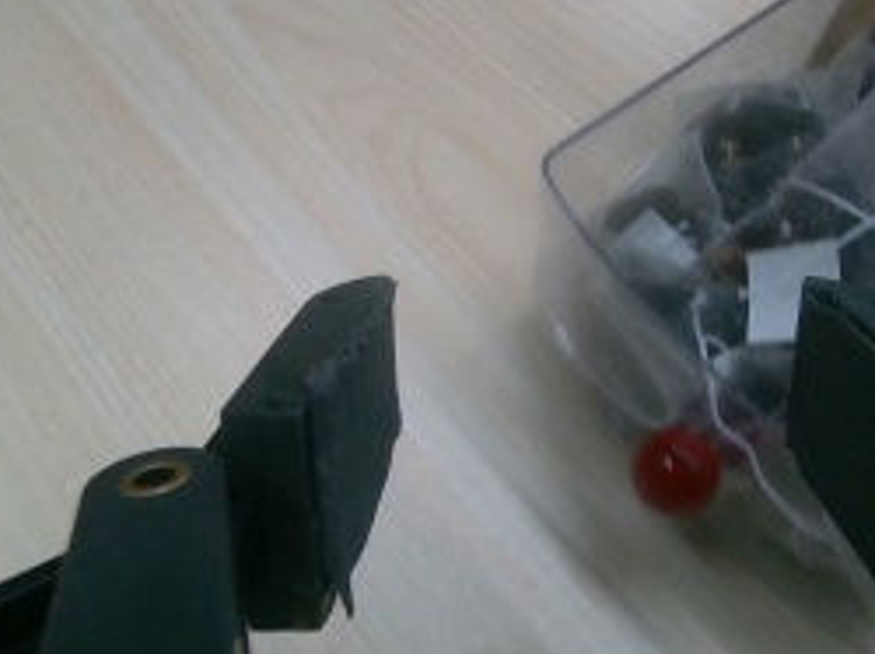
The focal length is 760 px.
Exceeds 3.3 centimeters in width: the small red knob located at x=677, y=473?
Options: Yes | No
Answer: No
